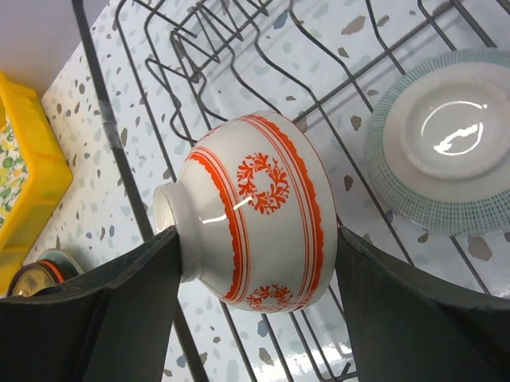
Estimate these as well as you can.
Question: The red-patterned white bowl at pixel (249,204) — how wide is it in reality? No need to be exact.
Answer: 7 cm

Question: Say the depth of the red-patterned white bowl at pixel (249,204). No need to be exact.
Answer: 13 cm

